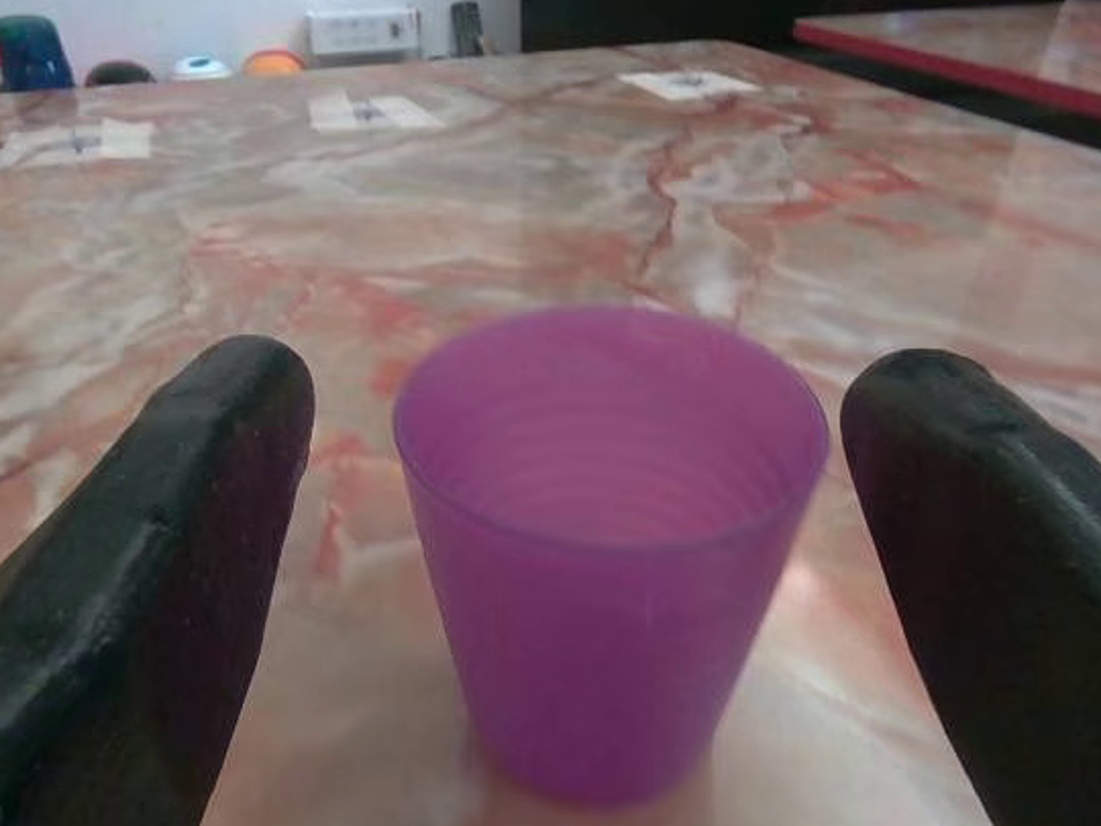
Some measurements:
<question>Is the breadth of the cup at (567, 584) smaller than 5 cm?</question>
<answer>No</answer>
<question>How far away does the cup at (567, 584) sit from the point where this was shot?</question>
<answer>11.7 cm</answer>
